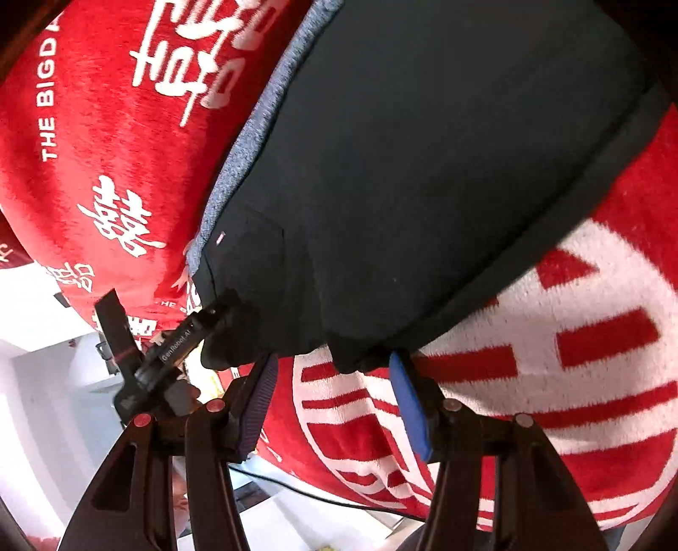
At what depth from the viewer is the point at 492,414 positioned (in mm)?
91

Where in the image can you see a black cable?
(340, 504)

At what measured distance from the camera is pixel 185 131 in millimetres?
225

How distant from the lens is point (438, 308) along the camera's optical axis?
9.9 cm

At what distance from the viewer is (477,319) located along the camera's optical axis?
9.4 centimetres

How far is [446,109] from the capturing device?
7.8cm

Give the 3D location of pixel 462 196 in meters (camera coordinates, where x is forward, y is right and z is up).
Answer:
(0.084, 0.048, 0.034)

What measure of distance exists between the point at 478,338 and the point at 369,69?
0.138m

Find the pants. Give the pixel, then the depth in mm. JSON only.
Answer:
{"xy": [423, 169], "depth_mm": 94}

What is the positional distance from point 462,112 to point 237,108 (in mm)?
252

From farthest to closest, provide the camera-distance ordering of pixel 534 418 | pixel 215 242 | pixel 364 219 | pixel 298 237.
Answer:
1. pixel 215 242
2. pixel 298 237
3. pixel 364 219
4. pixel 534 418

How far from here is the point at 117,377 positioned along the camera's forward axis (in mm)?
165

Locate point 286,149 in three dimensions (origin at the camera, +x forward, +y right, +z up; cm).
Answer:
(16.8, -3.4, 10.0)

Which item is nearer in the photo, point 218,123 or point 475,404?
point 475,404

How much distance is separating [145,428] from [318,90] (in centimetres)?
19.0

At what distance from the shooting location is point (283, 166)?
0.173 meters

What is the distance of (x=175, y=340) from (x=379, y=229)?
19.8 centimetres

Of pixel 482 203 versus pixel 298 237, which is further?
pixel 298 237

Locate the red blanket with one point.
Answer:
(593, 381)

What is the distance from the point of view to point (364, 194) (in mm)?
119
